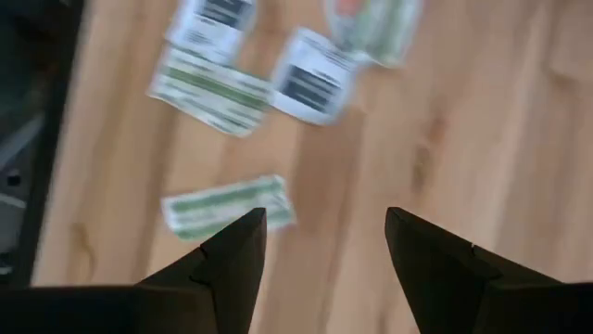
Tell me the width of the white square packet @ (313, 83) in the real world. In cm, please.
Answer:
5.3
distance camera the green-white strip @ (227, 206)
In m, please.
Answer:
0.205
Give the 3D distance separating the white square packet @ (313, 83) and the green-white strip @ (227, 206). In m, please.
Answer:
0.101
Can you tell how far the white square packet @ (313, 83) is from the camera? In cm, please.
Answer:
19.7
